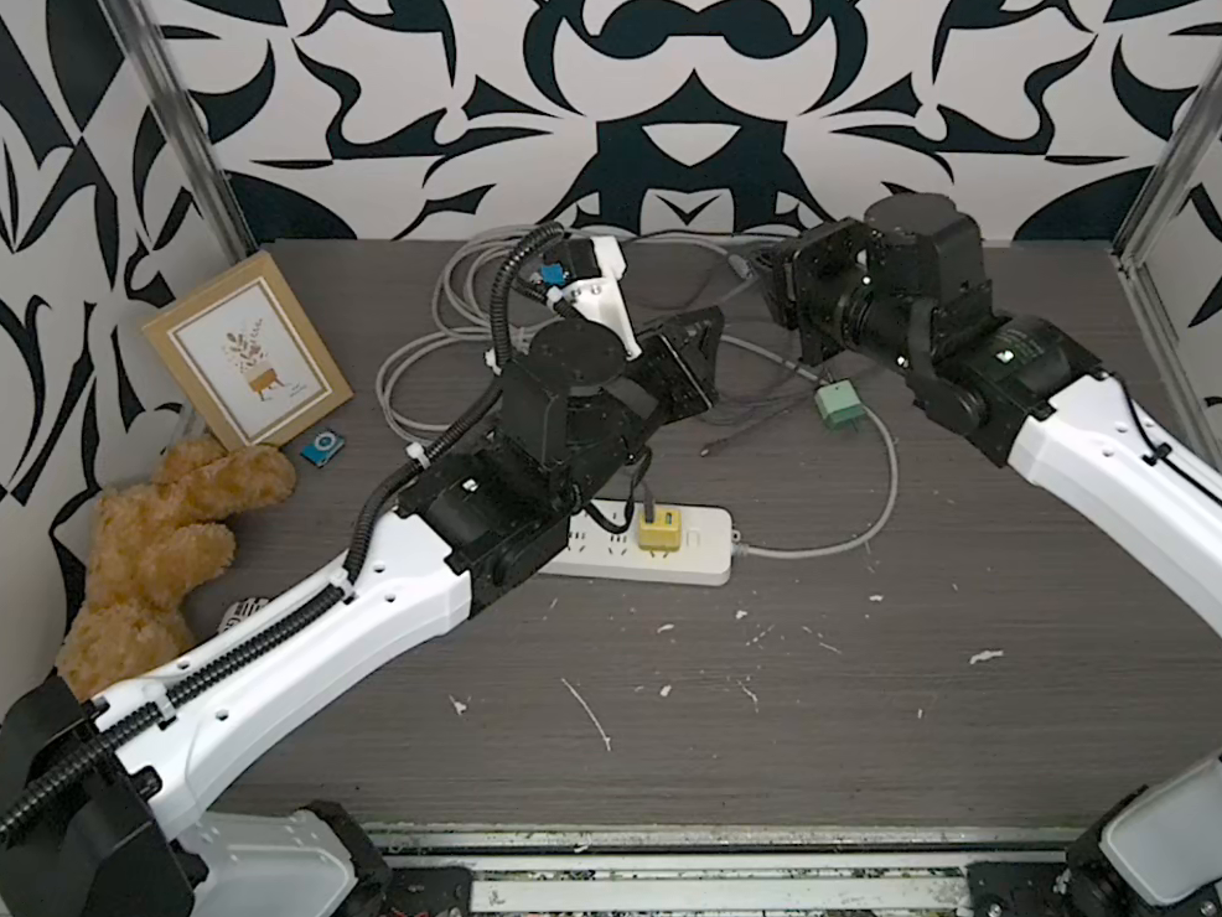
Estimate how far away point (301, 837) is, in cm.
61.6
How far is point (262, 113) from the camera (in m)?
1.104
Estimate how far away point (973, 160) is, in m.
1.163
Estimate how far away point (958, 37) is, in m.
1.045
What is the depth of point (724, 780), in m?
0.828
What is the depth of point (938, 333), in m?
0.570
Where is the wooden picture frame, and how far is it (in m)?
(241, 350), 0.985 m
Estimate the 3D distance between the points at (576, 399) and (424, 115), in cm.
70.6
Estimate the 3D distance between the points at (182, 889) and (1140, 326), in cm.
116.3
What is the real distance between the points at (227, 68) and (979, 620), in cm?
100.0
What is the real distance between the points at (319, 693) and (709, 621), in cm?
50.8
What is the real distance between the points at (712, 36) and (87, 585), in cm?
83.4
